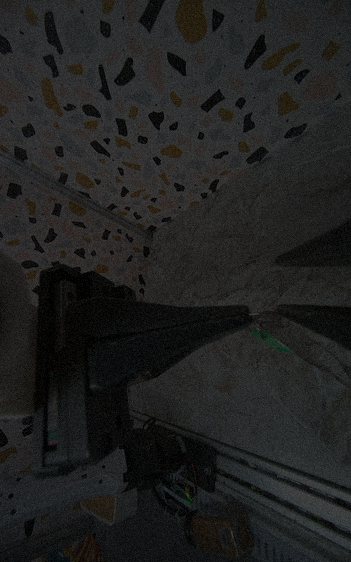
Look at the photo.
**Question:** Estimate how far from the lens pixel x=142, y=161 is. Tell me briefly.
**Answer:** Looks like 644 millimetres.

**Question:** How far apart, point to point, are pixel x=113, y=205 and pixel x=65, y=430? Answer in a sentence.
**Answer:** It comes to 867 millimetres.

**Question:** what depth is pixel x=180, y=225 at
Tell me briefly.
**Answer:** 783 millimetres or so.

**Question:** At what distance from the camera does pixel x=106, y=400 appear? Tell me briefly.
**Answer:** Somewhere near 95 millimetres.

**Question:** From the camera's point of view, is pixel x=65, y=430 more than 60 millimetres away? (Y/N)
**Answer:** Y

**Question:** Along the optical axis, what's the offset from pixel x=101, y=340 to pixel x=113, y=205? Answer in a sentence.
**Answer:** My estimate is 729 millimetres.

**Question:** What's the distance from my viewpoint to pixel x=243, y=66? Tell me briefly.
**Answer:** 434 millimetres, roughly.

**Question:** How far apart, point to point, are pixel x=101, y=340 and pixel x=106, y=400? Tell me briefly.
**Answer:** Best guess: 28 millimetres.

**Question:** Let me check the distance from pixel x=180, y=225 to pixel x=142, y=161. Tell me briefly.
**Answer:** Straight line: 249 millimetres.

